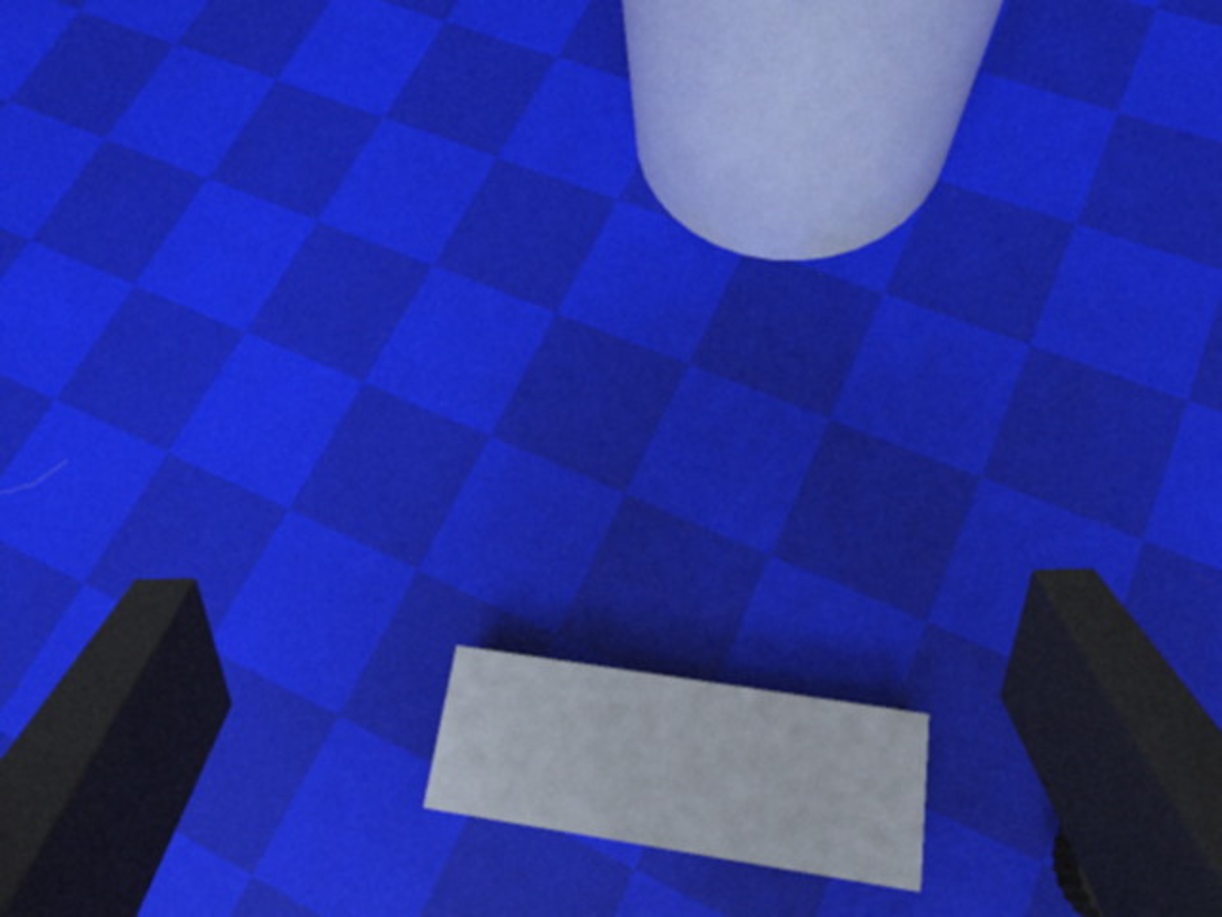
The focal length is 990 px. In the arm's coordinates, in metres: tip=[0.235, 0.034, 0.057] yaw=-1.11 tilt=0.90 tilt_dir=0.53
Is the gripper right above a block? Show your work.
Block: at (684, 767)
Spot straight below the gripper: (655, 722)
Gap right in the image ≈ 0.005 m
Gap up in the image ≈ -0.008 m
Image right, in the arm's axes = (cos(yaw), sin(yaw)) = (cos(-1.11), sin(-1.11)) = (0.445, -0.896)
Image up, in the arm's axes = (-sin(yaw), cos(yaw)) = (0.896, 0.445)
Move = gap right × image right + gap up × image up = 0.005 × (0.445, -0.896) + (-0.008) × (0.896, 0.445) = (-0.005, -0.008) m
Target = tip + move = (0.235, 0.034) + (-0.005, -0.008) = (0.230, 0.026) m
Length of the move = √((-0.005)² + (-0.008)²) = 0.009 m
Lined up (within 0.02 m)? 0.009 < 0.02, so yes
